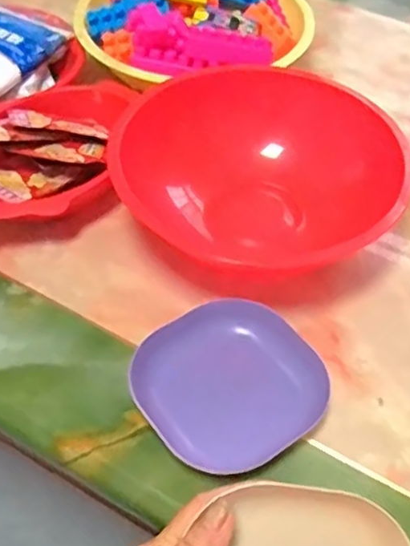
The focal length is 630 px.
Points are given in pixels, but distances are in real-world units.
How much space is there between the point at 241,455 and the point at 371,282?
203mm

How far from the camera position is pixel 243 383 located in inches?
17.91

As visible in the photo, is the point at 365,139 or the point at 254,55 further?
the point at 254,55

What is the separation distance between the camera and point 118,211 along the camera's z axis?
0.59 m

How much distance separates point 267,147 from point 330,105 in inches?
2.57

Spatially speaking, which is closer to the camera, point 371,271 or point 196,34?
point 371,271

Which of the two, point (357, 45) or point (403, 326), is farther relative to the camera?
point (357, 45)

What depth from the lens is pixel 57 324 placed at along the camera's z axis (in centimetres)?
50.2

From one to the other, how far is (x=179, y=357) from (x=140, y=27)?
1.146 feet

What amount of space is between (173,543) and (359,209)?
352 millimetres

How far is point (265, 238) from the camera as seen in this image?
0.59 metres

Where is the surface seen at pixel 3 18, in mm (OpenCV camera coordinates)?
(-215, -271, 706)

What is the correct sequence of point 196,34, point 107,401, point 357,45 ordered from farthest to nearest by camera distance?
1. point 357,45
2. point 196,34
3. point 107,401

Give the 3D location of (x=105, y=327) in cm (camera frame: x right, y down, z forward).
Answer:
(-7.9, 4.4, 50.4)

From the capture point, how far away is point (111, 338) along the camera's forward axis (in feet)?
1.63

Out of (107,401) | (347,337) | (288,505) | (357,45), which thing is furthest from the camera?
(357,45)

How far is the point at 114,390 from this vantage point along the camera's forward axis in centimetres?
46.1

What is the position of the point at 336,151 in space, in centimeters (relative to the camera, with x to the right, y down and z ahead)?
(11.8, -10.7, 56.5)

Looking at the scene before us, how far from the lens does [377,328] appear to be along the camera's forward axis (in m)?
0.51

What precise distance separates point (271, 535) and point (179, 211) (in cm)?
27.6

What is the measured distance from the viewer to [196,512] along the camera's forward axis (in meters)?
0.32

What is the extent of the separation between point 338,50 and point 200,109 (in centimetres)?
30.0

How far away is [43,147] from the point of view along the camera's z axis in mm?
571
